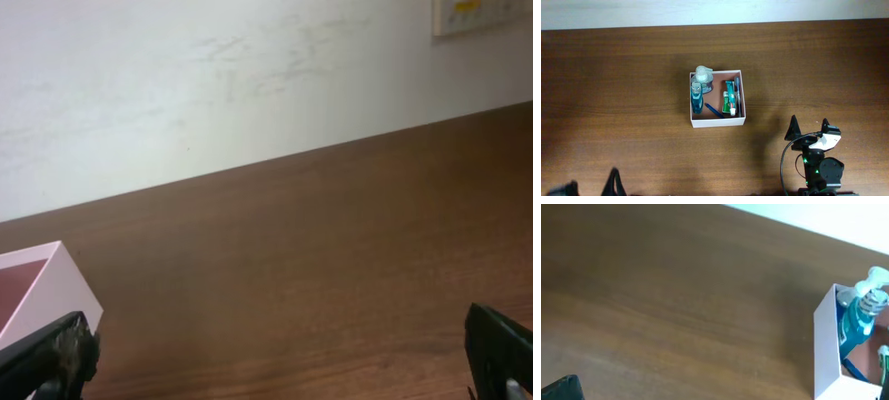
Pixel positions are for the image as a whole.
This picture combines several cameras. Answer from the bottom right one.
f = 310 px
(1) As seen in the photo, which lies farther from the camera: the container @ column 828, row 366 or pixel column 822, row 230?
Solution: Pixel column 822, row 230
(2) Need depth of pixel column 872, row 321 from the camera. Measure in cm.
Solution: 44.0 centimetres
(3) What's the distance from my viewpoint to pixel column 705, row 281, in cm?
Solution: 62.3 centimetres
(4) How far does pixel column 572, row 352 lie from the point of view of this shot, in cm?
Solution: 48.3 centimetres
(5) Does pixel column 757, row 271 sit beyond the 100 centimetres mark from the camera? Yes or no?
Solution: No
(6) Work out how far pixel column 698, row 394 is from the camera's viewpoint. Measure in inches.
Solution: 18.6 inches
